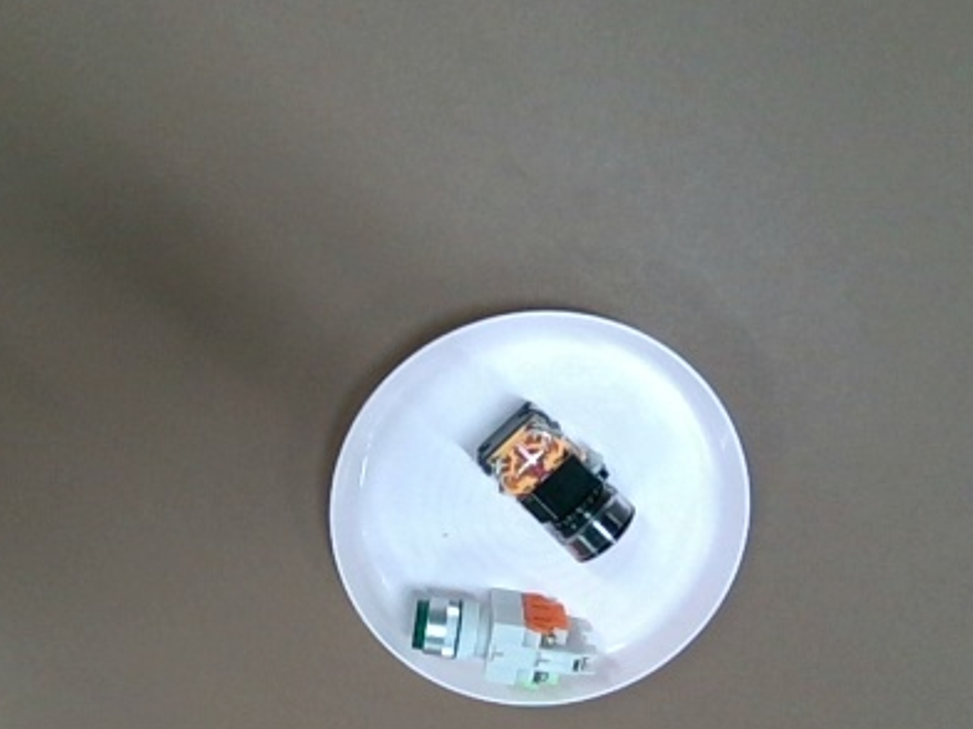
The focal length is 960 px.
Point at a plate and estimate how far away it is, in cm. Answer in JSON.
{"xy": [420, 526], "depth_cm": 44.2}
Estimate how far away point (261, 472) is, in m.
0.44
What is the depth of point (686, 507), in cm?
43.2
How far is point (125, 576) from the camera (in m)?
0.46
